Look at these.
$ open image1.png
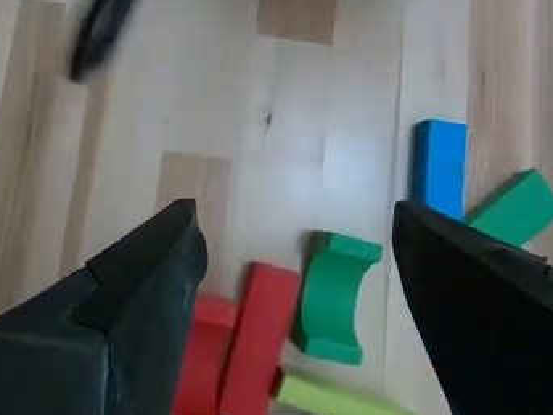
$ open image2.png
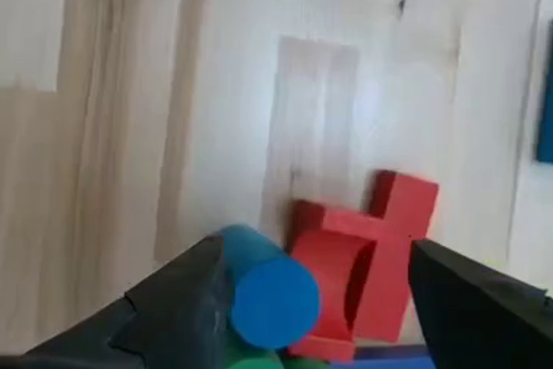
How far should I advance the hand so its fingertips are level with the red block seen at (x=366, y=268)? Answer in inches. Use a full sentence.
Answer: Projected onto the approach axis, the distance from the fingertips to the red block seen at (x=366, y=268) comes to 3.3 inches.
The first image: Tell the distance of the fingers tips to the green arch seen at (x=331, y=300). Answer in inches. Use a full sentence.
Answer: The green arch seen at (x=331, y=300) lies roughly 6.7 inches from the fingertips.
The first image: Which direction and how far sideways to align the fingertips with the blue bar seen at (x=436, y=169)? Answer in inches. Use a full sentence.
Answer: The off-center distance of the blue bar seen at (x=436, y=169) from the gripper centerline is 3.6 inches right.
